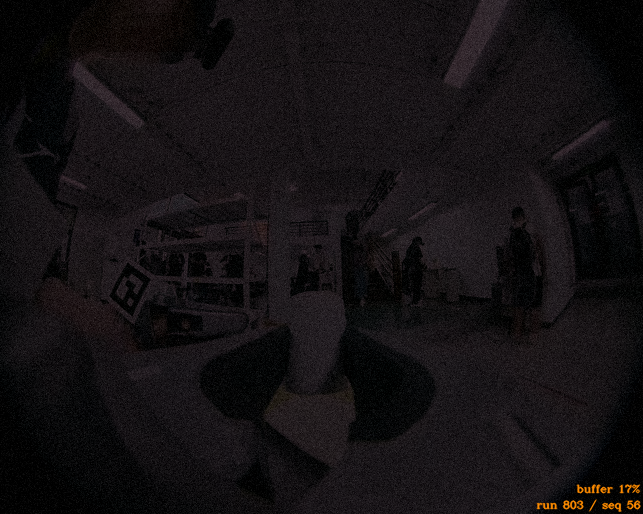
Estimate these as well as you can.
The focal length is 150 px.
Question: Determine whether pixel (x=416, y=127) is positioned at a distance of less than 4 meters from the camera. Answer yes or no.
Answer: yes

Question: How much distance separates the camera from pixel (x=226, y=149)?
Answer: It's about 1.8 meters away.

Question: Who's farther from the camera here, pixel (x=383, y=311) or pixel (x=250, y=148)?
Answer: It would be pixel (x=383, y=311).

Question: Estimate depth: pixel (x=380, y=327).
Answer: 1.9 meters, roughly.

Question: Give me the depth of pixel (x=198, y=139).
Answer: The depth is 1.5 meters.

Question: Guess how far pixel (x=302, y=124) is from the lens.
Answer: It's about 1.4 meters away.

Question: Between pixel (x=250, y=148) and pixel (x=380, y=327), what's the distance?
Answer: Best guess: 3.2 meters.

